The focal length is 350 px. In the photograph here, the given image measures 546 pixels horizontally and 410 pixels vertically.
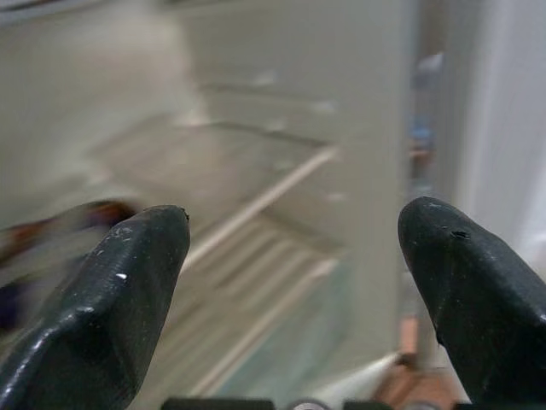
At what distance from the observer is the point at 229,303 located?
0.455 metres

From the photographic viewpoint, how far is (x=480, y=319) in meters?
0.066

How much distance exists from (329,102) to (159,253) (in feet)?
1.056

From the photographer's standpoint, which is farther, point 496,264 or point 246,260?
point 246,260

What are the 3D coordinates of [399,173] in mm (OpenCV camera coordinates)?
(130, -32, 363)

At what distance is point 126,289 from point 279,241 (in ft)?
1.531

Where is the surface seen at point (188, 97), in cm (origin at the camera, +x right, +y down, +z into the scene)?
(-13.4, -16.4, 53.8)

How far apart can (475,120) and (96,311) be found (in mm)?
301

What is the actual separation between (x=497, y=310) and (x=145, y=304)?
0.068m

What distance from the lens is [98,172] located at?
19.03 inches

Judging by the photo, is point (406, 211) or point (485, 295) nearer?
point (485, 295)

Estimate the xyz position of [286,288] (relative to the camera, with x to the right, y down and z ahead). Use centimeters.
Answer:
(1.5, 11.1, 46.1)

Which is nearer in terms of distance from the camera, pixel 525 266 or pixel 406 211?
pixel 525 266

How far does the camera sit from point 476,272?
0.221 ft

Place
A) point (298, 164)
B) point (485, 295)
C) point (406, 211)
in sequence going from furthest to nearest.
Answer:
point (298, 164) → point (406, 211) → point (485, 295)

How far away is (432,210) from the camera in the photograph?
8.6 cm

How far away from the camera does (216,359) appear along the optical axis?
0.400m

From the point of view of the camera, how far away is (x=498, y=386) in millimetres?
64

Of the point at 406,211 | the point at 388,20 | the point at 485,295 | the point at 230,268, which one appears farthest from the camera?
the point at 230,268

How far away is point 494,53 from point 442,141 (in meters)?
0.089

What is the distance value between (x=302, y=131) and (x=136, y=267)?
0.370 m

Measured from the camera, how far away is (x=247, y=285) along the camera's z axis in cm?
47.2

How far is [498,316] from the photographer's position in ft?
0.202
